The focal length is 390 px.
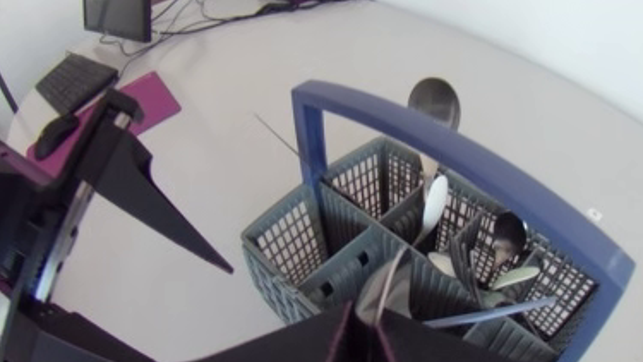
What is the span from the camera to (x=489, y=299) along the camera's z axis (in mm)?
207

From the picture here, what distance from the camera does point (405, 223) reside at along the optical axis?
0.291 metres

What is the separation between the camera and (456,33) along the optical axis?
2.450 ft

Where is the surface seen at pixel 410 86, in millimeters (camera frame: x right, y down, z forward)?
(141, -154, 605)

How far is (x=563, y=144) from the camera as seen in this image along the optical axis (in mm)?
464

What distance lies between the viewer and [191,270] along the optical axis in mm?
404

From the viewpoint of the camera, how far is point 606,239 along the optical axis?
122 mm

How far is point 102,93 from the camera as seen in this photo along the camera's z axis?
80.8 cm

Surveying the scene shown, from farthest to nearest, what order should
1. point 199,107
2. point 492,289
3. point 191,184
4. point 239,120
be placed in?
point 199,107 → point 239,120 → point 191,184 → point 492,289

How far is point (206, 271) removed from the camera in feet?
1.315

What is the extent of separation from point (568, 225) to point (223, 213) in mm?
393

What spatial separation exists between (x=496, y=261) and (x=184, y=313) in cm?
30.0

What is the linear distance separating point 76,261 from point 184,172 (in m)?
0.199

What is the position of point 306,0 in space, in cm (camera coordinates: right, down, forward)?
(-5.2, -49.1, 98.5)

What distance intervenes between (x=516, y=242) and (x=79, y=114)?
0.876 metres

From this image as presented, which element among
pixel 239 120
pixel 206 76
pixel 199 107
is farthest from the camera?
pixel 206 76

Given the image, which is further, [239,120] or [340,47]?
[340,47]

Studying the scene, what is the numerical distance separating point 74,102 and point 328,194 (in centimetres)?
78.7

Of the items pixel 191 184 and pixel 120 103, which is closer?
pixel 120 103

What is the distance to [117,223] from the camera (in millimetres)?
477

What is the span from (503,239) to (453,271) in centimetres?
5.6

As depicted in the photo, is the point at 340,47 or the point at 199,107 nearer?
the point at 199,107

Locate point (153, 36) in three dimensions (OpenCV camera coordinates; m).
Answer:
(-0.500, -0.426, 1.019)
